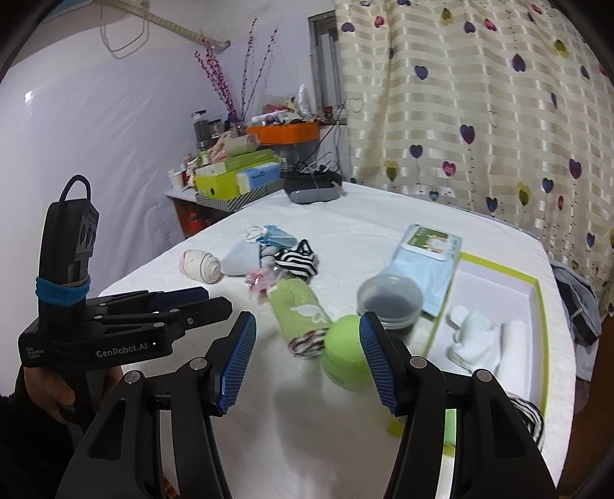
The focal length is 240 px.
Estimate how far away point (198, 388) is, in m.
0.064
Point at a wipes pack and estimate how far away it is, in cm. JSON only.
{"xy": [426, 257], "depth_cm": 25.6}
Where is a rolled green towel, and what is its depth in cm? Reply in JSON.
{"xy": [299, 319], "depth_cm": 24.1}
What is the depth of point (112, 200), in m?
0.857
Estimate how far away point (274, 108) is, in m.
0.854
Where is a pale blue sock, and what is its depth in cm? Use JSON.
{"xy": [240, 261], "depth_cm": 34.5}
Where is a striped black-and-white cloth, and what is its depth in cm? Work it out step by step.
Pixel: (297, 261)
Edge pixels: (289, 249), (307, 280)
Size in pixels = √((307 - 289)² + (280 - 249)²) = 36 px
True size ≈ 5.0 cm
Depth = focal length × true size / size in pixels = 240 × 5.0 / 36 = 33.3 cm
